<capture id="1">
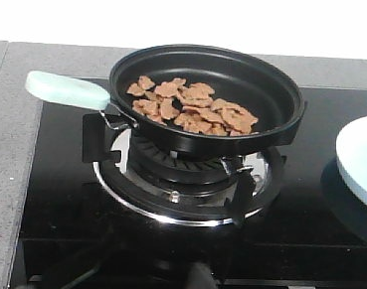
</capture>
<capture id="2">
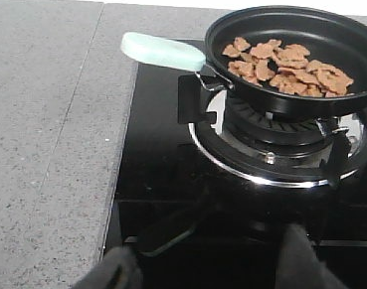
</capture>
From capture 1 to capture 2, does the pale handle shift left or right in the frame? right
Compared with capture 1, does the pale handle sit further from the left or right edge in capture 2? left
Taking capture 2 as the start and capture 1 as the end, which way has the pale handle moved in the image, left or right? left
